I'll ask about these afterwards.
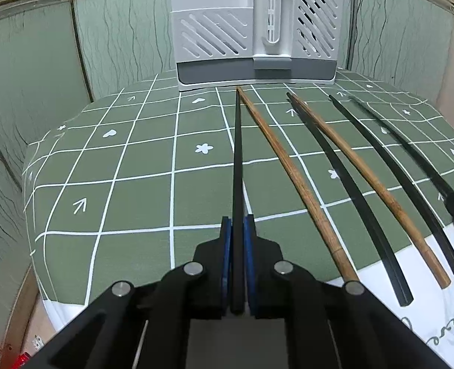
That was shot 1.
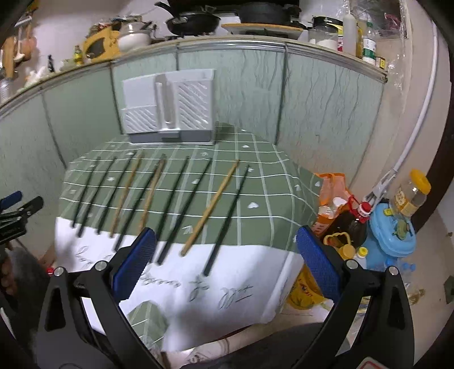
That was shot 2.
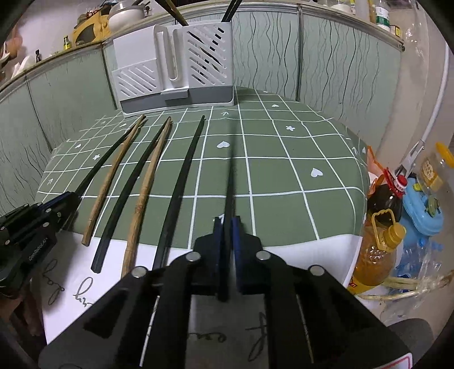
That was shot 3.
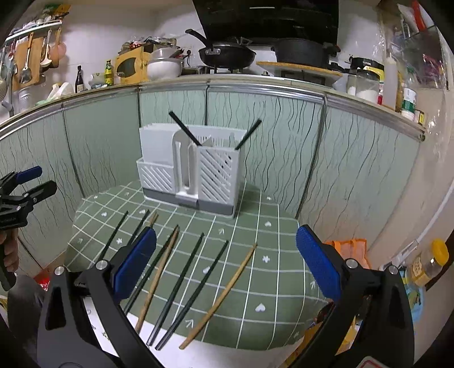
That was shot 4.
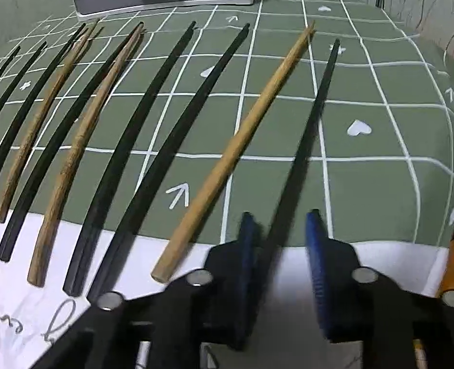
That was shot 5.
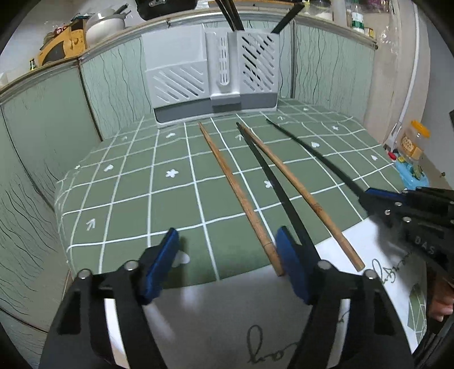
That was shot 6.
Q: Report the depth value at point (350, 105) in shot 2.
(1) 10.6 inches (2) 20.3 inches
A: 2
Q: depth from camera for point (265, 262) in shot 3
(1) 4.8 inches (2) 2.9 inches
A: 2
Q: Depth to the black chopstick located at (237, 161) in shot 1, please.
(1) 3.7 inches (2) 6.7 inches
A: 2
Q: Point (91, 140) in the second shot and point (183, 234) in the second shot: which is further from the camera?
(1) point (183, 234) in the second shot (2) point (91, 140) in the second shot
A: 2
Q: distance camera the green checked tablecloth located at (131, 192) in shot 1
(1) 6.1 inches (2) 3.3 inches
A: 1
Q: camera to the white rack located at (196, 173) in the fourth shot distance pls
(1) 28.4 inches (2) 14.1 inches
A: 2
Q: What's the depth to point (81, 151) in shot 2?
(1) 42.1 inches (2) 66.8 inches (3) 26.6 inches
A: 3
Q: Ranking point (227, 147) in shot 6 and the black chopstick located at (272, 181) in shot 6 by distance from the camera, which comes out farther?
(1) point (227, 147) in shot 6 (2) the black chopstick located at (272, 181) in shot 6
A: 1
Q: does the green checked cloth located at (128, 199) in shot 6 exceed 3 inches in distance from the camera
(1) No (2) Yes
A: 2
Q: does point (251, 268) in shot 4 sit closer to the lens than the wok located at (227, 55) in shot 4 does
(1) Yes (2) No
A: 1
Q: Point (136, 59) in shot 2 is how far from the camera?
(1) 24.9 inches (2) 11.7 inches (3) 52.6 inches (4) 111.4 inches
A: 1
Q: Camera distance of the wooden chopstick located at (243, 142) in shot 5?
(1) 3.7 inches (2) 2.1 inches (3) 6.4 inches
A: 3
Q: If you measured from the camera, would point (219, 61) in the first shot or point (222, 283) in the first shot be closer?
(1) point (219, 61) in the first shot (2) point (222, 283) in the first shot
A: 2
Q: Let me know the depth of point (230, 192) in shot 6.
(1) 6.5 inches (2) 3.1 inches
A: 1
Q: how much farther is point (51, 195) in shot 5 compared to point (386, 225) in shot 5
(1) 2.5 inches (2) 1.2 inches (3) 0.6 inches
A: 2
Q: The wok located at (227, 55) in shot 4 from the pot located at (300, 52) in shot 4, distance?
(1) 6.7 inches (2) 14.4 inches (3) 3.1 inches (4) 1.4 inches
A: 2
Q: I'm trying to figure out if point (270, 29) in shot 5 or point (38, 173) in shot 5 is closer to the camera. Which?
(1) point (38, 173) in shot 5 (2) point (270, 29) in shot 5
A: 1
